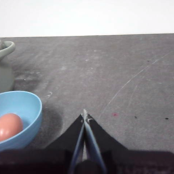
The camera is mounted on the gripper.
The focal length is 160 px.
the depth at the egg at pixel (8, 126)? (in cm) Its depth is about 25.1 centimeters.
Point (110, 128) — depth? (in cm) 28.5 centimeters or so.
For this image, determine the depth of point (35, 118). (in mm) Depth: 233 millimeters.
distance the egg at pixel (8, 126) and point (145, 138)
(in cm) Best guess: 21.5 centimeters.
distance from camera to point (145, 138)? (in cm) Close to 26.3 centimeters.
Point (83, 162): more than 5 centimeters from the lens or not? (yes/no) yes
